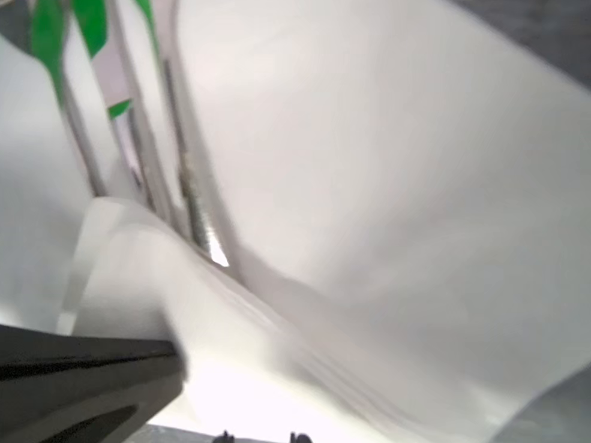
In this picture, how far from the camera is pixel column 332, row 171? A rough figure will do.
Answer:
It's roughly 11 centimeters from the lens.
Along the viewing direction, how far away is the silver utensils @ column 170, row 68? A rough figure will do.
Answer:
The depth is 11 centimeters.
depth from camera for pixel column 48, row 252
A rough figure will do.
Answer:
About 15 centimeters.
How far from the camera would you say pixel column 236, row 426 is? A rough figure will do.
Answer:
It's 14 centimeters away.
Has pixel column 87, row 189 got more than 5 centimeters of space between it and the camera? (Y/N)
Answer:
Y
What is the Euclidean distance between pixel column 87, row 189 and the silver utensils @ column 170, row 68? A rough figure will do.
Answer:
Around 5 centimeters, point to point.
